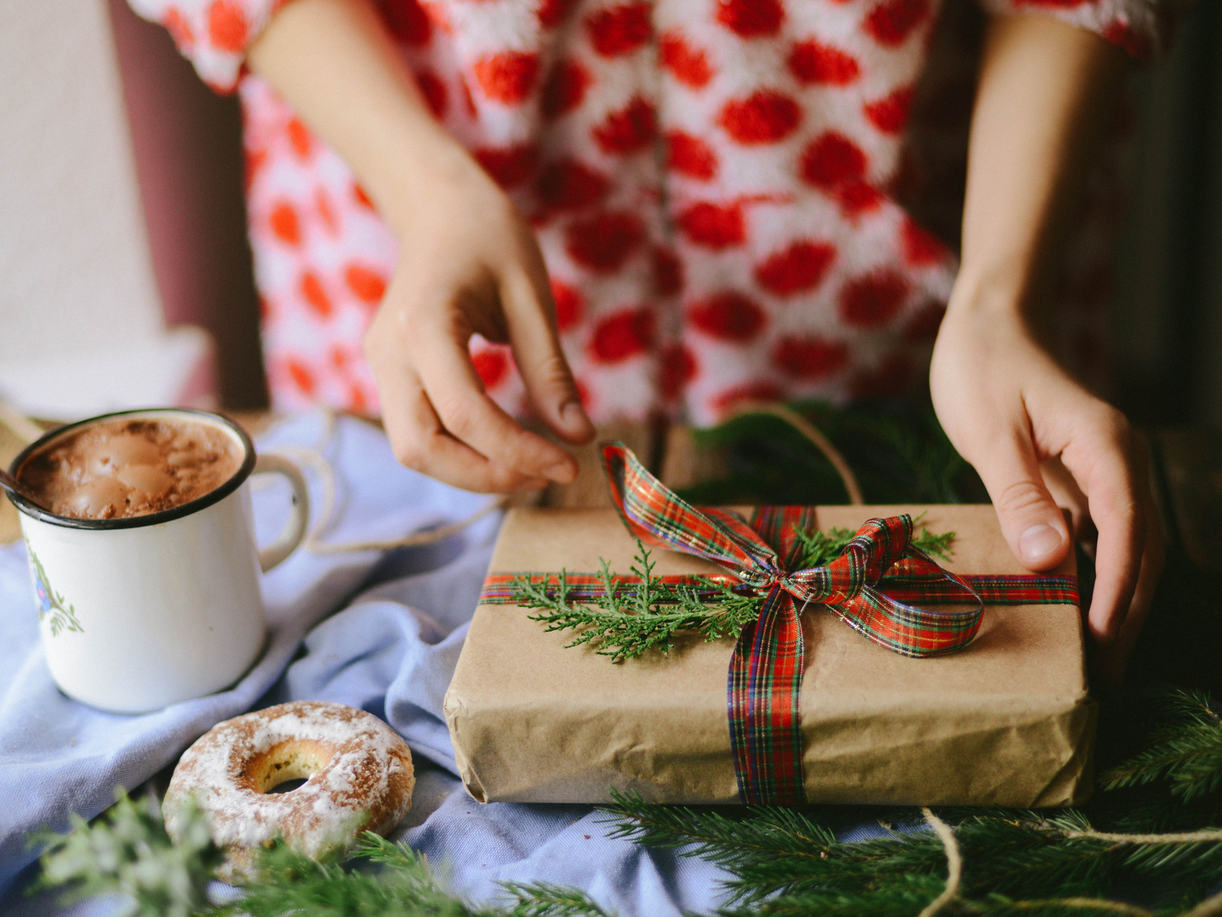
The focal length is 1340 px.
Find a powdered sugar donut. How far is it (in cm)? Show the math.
Pixel: (286, 754)
Endpoints: (167, 800), (409, 764)
Size in pixels = sqrt((409 - 167)^2 + (800 - 764)^2) = 245 px
True size: about 8.2 cm
Distance from the camera = focal length * true size / size in pixels = 1340 * 8.2 / 245 = 44.8 cm
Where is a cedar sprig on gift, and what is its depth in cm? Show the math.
Pixel: (667, 601)
Endpoints: (535, 621), (952, 541)
Size in pixels = sqrt((952 - 535)^2 + (621 - 541)^2) = 425 px
True size: about 14.5 cm
Distance from the camera = focal length * true size / size in pixels = 1340 * 14.5 / 425 = 45.7 cm
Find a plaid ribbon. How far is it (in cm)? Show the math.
Pixel: (775, 638)
Endpoints: (492, 578), (1074, 603)
Size in pixels = sqrt((1074 - 492)^2 + (603 - 578)^2) = 583 px
True size: about 19.5 cm
Distance from the camera = focal length * true size / size in pixels = 1340 * 19.5 / 583 = 44.8 cm
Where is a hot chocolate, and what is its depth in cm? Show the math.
Pixel: (130, 467)
Endpoints: (21, 482), (240, 453)
Size in pixels = sqrt((240 - 21)^2 + (482 - 453)^2) = 221 px
True size: about 8.1 cm
Distance from the camera = focal length * true size / size in pixels = 1340 * 8.1 / 221 = 49.1 cm
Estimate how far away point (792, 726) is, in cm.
42.0
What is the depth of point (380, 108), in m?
0.60
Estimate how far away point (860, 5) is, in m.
0.60
